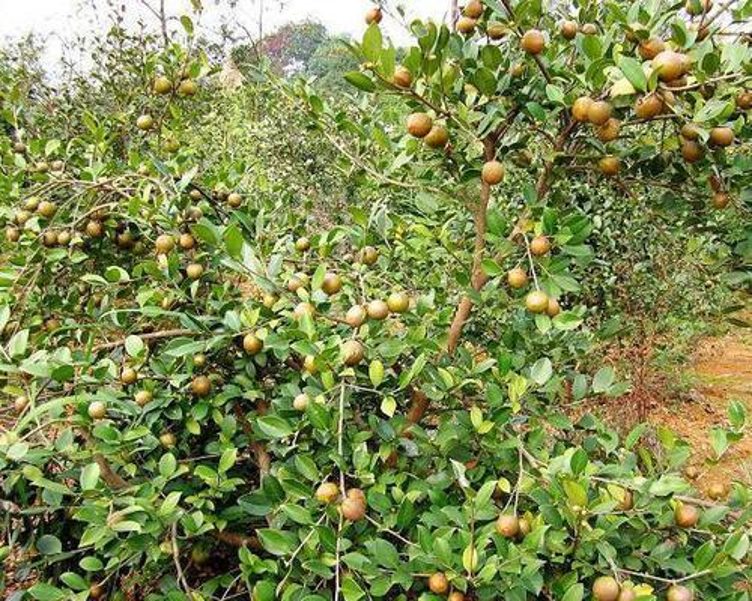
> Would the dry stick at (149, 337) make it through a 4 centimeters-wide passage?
Yes.
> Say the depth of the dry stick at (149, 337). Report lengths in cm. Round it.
330 centimeters.
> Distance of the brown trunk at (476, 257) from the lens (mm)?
3353 millimeters.
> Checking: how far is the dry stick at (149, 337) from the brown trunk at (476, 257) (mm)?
1055 millimeters.
